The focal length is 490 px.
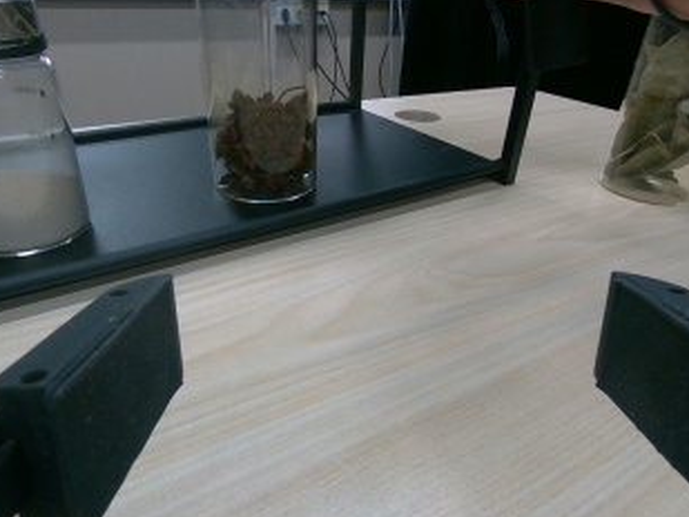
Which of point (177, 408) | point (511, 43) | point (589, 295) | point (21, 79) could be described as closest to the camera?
point (177, 408)

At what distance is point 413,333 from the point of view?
0.671 ft

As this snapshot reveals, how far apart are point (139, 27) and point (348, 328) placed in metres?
1.496

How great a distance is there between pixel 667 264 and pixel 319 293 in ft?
0.636

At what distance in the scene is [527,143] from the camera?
448 millimetres

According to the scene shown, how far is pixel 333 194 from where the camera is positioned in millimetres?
305

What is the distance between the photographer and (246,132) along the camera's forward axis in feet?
0.876

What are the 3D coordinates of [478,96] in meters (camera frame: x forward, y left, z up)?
(0.611, -0.170, 0.205)

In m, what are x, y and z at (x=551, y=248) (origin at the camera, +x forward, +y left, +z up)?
(0.274, -0.118, 0.006)

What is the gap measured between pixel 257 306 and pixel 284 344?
0.092 feet

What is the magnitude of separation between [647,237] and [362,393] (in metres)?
0.221

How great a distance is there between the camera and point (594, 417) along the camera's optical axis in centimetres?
16.8

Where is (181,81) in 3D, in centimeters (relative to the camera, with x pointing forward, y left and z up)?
(151.7, 51.0, 55.5)

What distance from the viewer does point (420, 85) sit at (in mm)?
1489

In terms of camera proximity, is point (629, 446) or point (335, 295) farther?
point (335, 295)

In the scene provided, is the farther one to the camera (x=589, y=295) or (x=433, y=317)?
(x=589, y=295)

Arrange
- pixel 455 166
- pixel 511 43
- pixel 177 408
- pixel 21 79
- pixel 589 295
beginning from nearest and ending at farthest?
pixel 177 408 → pixel 21 79 → pixel 589 295 → pixel 455 166 → pixel 511 43

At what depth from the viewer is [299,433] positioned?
0.158 m

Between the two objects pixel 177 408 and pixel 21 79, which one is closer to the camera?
pixel 177 408

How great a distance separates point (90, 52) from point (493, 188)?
1409 millimetres

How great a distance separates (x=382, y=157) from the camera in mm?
369

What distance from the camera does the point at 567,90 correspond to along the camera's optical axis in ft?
3.878

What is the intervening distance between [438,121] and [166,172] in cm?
29.6
